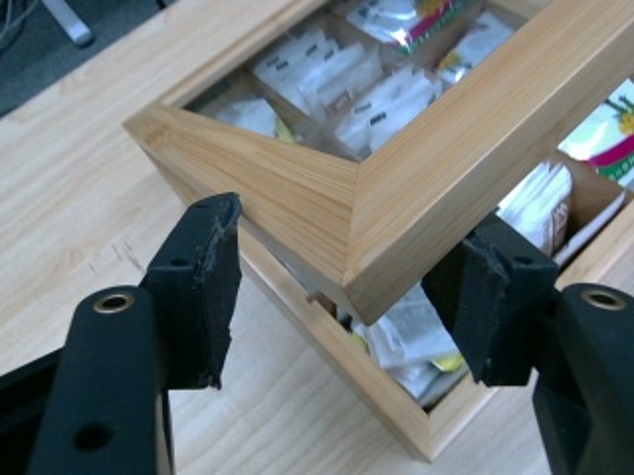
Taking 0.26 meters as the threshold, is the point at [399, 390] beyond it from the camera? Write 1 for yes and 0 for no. 0
